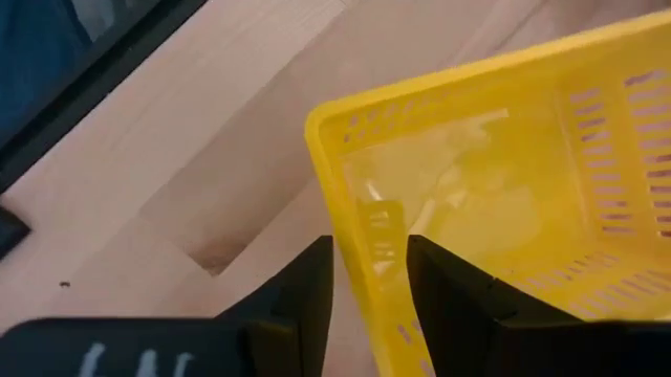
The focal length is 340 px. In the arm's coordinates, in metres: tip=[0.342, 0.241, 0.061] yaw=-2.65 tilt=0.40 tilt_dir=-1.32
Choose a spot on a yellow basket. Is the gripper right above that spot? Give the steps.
Yellow basket: pixel (499, 156)
Going straight down, the gripper lands at: (368, 248)
Offset right in the picture ≈ 0.078 m
Offset up in the picture ≈ 0.038 m
Picture right, in the arm's axes = (cos(yaw), sin(yaw)) = (cos(-2.65), sin(-2.65)) = (-0.882, -0.472)
Picture up, in the arm's axes = (-sin(yaw), cos(yaw)) = (0.472, -0.882)
Move = offset right × picture right + offset up × picture up = 0.078 × (-0.882, -0.472) + 0.038 × (0.472, -0.882) = (-0.051, -0.070) m
New position = tip + move = (0.342, 0.241) + (-0.051, -0.070) = (0.291, 0.171) m
Distance to move = √((-0.051)² + (-0.070)²) = 0.087 m
Lined up (within 0.02 m)? 0.087 ≥ 0.02, so no
